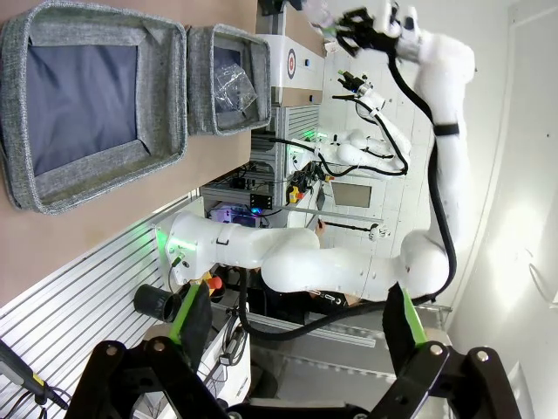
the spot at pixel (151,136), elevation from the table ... 1.7 cm
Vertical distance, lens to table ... 36.6 cm
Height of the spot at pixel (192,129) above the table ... 2.9 cm
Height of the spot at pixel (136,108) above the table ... 0.0 cm
